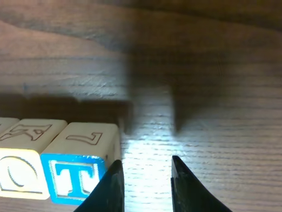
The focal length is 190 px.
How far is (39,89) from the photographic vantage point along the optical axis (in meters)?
0.107

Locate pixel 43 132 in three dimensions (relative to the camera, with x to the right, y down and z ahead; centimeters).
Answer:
(-5.0, 1.4, 9.7)

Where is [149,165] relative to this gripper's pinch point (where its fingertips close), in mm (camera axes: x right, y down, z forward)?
(5, 2, 23)

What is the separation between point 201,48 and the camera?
90 mm

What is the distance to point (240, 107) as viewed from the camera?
9.9 cm

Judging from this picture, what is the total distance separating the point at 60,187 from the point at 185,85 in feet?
0.257

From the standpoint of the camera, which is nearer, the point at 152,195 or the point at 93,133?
the point at 93,133

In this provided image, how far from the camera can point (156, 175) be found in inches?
4.73

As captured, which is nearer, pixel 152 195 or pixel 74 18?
pixel 74 18

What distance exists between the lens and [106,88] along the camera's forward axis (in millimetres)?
102

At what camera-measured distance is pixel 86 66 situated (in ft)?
0.325

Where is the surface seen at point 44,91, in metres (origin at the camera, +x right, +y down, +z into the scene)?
(-0.054, -0.008, 0.107)

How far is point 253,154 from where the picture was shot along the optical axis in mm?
108

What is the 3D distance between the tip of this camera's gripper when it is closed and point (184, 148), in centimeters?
3.1

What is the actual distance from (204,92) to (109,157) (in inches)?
2.26

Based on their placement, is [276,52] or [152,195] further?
[152,195]

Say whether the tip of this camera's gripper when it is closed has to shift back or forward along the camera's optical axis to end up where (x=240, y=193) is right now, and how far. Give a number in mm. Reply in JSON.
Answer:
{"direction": "forward", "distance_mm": 24}

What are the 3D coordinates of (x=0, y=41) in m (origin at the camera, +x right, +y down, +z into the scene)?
(-0.073, -0.034, 0.099)

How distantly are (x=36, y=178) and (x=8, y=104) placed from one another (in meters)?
0.051

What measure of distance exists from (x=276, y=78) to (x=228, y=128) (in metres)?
0.034

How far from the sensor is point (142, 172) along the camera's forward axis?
12.1 centimetres

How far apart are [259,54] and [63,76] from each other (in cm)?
9.9

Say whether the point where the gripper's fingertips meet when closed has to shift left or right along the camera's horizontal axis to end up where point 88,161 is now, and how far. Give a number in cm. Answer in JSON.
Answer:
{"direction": "left", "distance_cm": 2.3}

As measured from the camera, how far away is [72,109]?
109mm

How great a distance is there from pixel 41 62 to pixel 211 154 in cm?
10.7
